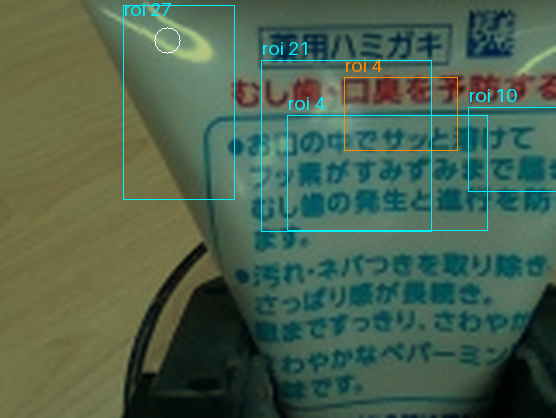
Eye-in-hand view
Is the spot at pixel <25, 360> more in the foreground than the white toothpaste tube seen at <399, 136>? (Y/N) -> N.
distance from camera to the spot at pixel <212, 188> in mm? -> 77 millimetres.
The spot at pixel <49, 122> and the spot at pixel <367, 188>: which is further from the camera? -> The spot at pixel <49, 122>.
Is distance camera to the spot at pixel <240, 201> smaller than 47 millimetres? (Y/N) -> N.
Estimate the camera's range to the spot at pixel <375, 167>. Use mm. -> 76 millimetres.
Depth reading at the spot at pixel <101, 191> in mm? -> 252 millimetres.
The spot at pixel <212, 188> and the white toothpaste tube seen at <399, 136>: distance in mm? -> 19 millimetres.
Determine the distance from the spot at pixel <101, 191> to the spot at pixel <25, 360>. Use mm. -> 65 millimetres.
